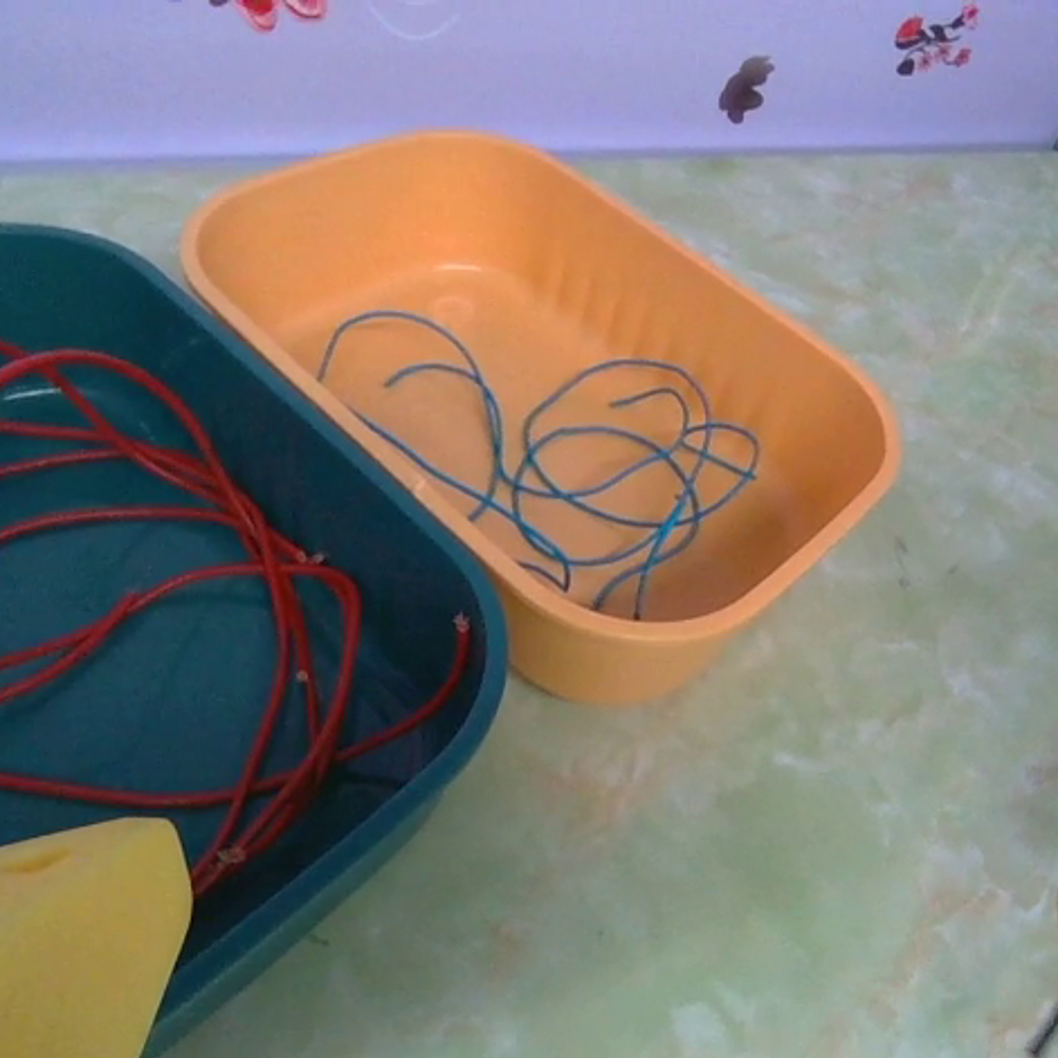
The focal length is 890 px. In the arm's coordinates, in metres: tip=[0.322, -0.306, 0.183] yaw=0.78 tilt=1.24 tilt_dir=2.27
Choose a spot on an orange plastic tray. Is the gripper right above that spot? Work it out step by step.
Orange plastic tray: at (466, 230)
Where the gripper would land: below the image
Error right in the image ~ -0.047 m
Error up in the image ~ 0.319 m
Image right, in the arm's axes = (cos(yaw), sin(yaw)) = (cos(0.78), sin(0.78)) = (0.711, 0.703)
Image up, in the arm's axes = (-sin(yaw), cos(yaw)) = (-0.703, 0.711)
Move = error right * image right + error up * image up = -0.047 * (0.711, 0.703) + 0.319 * (-0.703, 0.711) = (-0.258, 0.194) m
New position = tip + move = (0.322, -0.306) + (-0.258, 0.194) = (0.064, -0.112) m
Distance to move = sqrt((-0.258)**2 + 0.194**2) = 0.323 m
Lined up (within 0.02 m)? 0.323 >= 0.02, so no
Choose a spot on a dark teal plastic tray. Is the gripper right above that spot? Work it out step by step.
Dark teal plastic tray: at (160, 713)
Where the gripper would land: below the image
Error right in the image ~ -0.105 m
Error up in the image ~ 0.089 m
Image right, in the arm's axes = (cos(yaw), sin(yaw)) = (cos(0.78), sin(0.78)) = (0.711, 0.703)
Image up, in the arm's axes = (-sin(yaw), cos(yaw)) = (-0.703, 0.711)
Move = error right * image right + error up * image up = -0.105 * (0.711, 0.703) + 0.089 * (-0.703, 0.711) = (-0.137, -0.011) m
New position = tip + move = (0.322, -0.306) + (-0.137, -0.011) = (0.185, -0.317) m
Distance to move = sqrt((-0.137)**2 + (-0.011)**2) = 0.137 m
Lined up (within 0.02 m)? 0.137 >= 0.02, so no
